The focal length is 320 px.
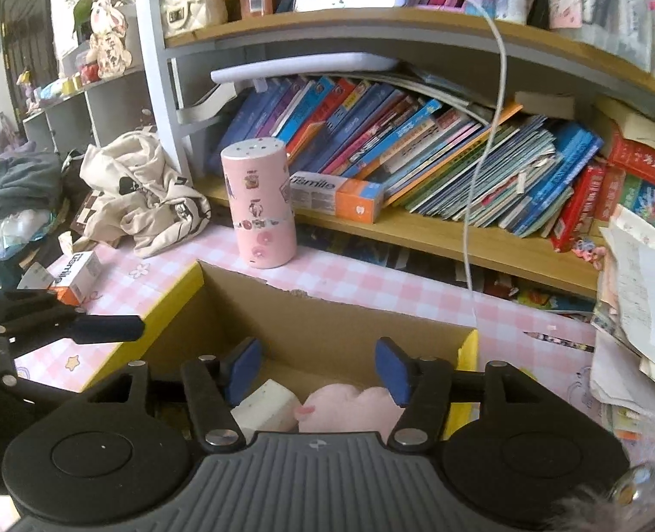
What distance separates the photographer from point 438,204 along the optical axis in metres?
0.449

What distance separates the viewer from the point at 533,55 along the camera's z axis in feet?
0.907

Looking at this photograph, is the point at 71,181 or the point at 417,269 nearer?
the point at 417,269

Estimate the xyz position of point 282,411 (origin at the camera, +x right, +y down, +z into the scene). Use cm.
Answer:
(-3.7, 12.1, 24.6)

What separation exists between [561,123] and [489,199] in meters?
0.168

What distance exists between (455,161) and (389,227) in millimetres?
135

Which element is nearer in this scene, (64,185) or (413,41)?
(413,41)

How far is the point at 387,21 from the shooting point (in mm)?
291

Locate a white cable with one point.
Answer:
(472, 189)

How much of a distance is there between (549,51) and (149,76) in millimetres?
577

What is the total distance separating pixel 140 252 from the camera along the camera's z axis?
0.484 meters

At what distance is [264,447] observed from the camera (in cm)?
5.2

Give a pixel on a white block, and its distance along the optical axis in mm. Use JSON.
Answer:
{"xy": [265, 404], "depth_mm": 254}

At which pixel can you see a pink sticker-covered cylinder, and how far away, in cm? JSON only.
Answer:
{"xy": [262, 205], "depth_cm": 38.9}

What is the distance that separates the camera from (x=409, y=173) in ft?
1.456

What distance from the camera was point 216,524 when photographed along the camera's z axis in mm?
33

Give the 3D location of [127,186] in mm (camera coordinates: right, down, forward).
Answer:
(-344, -140, 468)

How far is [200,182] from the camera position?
0.584m

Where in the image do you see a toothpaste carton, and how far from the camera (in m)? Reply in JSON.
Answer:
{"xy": [75, 276], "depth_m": 0.389}

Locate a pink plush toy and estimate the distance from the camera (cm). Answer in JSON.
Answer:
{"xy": [352, 404], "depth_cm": 22.5}

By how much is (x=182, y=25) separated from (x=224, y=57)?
8.21 inches

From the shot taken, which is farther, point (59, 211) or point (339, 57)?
point (59, 211)
